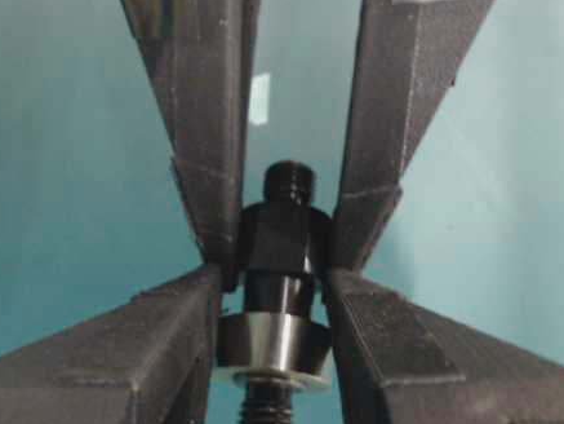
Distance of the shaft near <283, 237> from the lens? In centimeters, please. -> 15.3 cm from the camera.
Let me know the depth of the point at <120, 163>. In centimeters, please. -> Roughly 24.3 cm.
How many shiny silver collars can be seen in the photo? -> There is one shiny silver collar.
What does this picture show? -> Dark gripper fingers surround a black and silver metal part with threaded ends, against a blue-green background.
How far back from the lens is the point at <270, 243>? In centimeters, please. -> About 15.3 cm.
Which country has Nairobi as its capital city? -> Nairobi is the capital of Kenya.
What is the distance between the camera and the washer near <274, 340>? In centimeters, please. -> About 14.4 cm from the camera.
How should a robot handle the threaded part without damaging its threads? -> Grip the smooth sides
